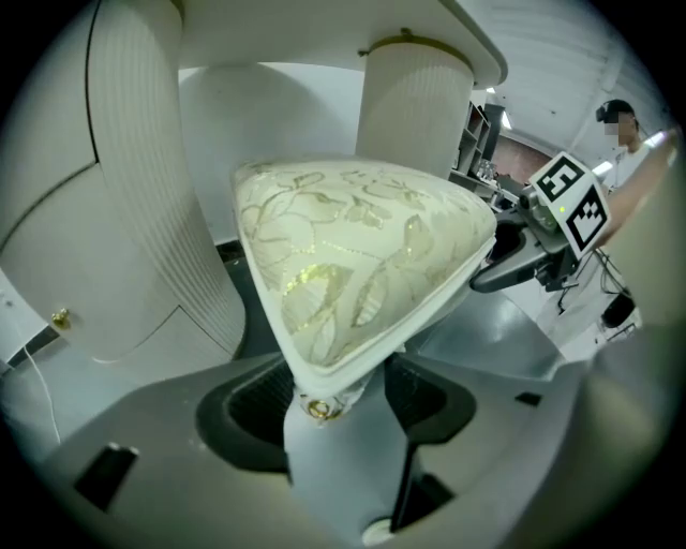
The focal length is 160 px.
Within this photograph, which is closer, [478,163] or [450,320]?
[450,320]

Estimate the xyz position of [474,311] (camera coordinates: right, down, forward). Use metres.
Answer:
(0.554, 0.160, 0.567)

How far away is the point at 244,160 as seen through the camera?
0.459 m

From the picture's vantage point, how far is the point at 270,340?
43.3 cm

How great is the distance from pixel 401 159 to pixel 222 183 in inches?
23.64

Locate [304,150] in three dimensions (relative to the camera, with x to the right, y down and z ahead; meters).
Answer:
(-0.153, -0.492, 0.544)

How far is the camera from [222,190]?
1.572ft

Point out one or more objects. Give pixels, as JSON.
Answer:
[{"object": "stool", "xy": [354, 258]}]

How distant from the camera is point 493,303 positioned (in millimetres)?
601

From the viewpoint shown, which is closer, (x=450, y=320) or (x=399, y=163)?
(x=399, y=163)

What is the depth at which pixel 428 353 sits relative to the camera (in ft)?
1.460

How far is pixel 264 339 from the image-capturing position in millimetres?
432

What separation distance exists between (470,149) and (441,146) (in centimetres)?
131.2

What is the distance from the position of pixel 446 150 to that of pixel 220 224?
80.9cm

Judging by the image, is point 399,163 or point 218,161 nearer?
point 399,163

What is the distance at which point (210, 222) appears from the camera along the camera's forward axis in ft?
1.733

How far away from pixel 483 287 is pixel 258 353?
51.8 centimetres

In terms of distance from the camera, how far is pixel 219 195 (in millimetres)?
485
